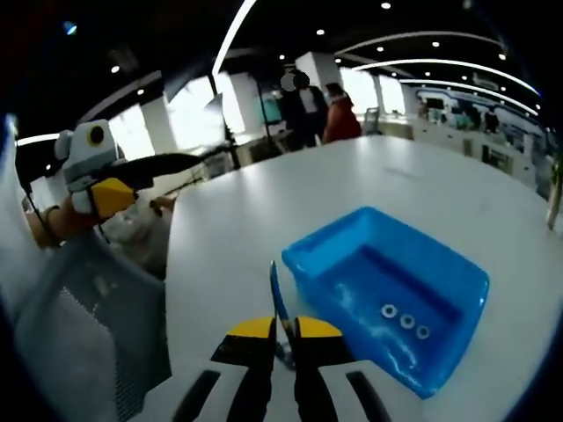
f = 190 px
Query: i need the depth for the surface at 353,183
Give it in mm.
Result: The surface at 353,183 sits about 404 millimeters away.
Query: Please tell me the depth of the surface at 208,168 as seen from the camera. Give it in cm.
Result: About 213.9 centimeters.
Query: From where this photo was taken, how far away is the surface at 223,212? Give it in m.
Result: 0.399 meters or so.
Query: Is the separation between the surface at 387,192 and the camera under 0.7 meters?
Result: yes
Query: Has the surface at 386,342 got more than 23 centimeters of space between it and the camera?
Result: no
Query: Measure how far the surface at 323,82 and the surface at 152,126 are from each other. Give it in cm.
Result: Approximately 362.8 centimeters.
